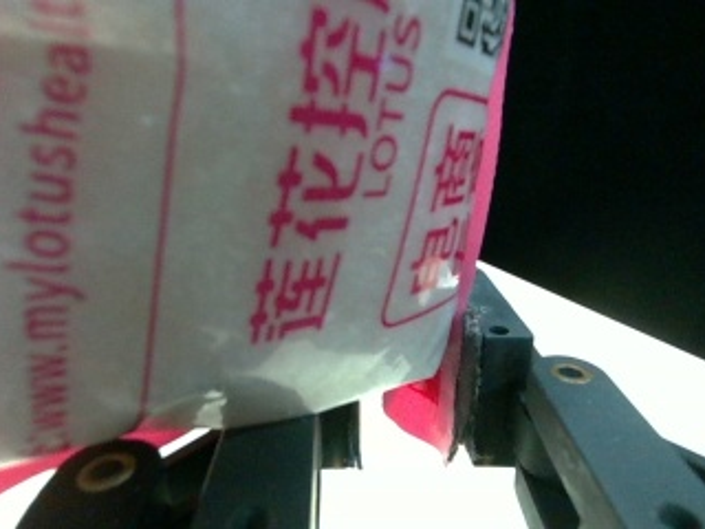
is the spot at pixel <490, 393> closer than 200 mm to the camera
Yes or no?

yes

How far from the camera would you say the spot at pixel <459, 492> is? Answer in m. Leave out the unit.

0.182

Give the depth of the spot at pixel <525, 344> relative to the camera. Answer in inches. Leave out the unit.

3.0

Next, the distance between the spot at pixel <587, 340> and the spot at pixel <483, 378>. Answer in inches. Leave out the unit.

10.0

